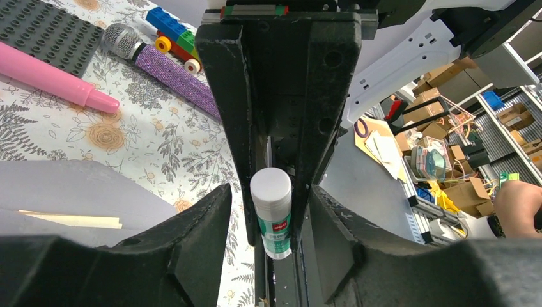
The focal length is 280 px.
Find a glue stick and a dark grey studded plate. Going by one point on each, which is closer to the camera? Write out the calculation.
Glue stick: at (270, 181), depth: about 13.6 cm
Dark grey studded plate: at (44, 31), depth: about 38.1 cm
Comparison: 13.6 < 38.1
Answer: glue stick
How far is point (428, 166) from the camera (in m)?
2.760
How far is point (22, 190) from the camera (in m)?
0.280
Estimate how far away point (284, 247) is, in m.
0.174
